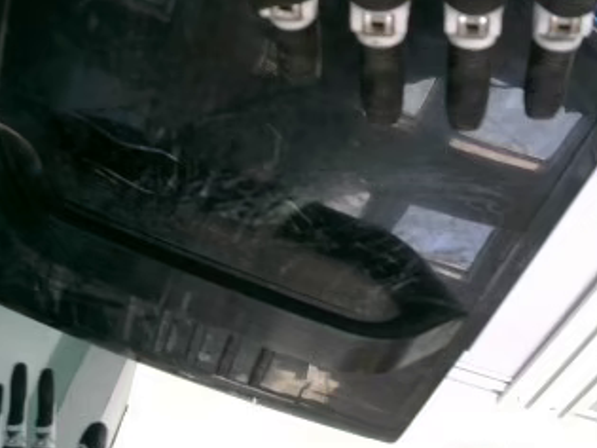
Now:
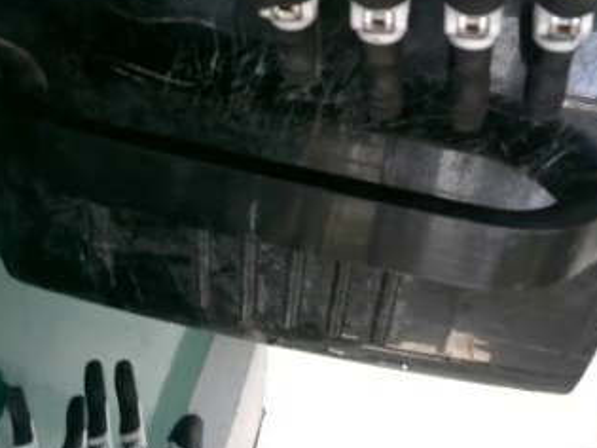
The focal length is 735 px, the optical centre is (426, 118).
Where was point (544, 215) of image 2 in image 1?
[385, 327]
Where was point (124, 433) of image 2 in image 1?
[38, 426]
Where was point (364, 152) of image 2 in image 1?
[266, 262]
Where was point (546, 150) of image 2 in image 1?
[396, 278]
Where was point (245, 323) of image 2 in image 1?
[154, 356]
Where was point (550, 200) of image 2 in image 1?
[394, 312]
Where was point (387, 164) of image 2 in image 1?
[281, 273]
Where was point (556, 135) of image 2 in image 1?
[406, 268]
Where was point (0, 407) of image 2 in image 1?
out of view
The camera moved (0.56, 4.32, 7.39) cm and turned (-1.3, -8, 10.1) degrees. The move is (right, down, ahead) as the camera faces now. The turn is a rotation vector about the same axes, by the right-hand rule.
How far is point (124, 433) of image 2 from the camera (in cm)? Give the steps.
Match in image 1: (38, 426)
Lens distortion: too large to triangulate
Depth by eye ≈ 27.6 cm
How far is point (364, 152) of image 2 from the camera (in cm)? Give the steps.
Match in image 1: (266, 262)
Lens distortion: small
With the camera's turn undone = (266, 262) rotated by (1.3, 8, -10.1) degrees = (396, 259)
Parallax in y = 259 - 152 = 107 px
Pixels from centre = 259 - 118 = 141 px
Depth = (focal length × move down - pixels from centre × move ahead) / parallax = (735 × 4.32 - 141 × 7.39) / 107 = (3175.2 - 1041.99) / 107 = 2133.21 / 107 = 19.9 cm
